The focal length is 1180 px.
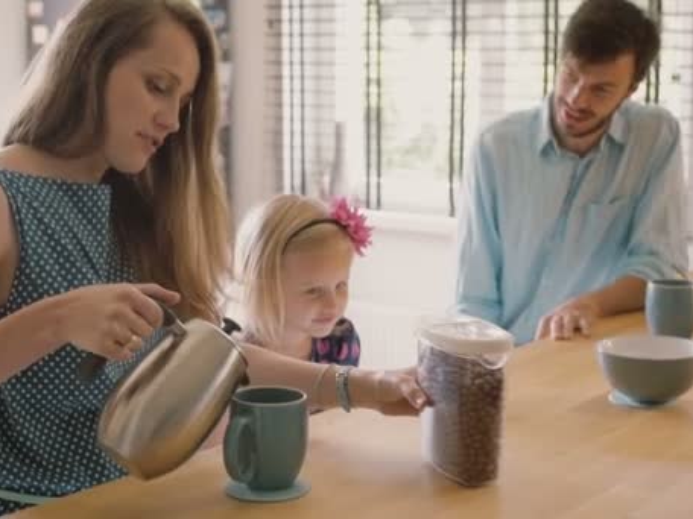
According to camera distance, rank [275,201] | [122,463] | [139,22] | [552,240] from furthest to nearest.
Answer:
[552,240], [275,201], [139,22], [122,463]

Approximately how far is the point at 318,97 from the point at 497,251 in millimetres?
1783

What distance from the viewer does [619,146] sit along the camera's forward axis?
8.10 ft

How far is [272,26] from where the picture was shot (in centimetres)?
415

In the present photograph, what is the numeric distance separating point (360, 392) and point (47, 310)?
17.6 inches

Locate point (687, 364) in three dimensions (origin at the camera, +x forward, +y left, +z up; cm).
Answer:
(156, -45, -14)

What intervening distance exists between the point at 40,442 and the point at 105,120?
1.35 ft

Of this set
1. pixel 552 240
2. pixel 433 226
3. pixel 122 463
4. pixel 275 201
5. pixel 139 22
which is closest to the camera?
pixel 122 463

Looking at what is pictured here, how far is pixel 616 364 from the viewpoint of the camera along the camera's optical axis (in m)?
1.58

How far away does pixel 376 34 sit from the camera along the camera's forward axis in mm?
3989

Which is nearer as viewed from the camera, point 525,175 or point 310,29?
point 525,175

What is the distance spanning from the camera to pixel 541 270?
2492 millimetres

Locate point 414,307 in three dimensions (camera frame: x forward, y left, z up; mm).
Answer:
(3918, -225, -159)

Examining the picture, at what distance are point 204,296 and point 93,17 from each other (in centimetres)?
41

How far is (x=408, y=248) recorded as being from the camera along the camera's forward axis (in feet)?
12.9

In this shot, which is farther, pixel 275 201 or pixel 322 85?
pixel 322 85

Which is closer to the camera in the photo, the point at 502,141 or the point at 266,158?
the point at 502,141

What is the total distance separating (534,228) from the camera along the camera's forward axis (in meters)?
2.48

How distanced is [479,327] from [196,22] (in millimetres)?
553

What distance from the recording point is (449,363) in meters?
1.27

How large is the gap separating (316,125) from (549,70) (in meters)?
0.95

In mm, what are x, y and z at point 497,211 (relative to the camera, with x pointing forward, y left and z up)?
(2513, -322, 102)

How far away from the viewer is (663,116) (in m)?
2.48
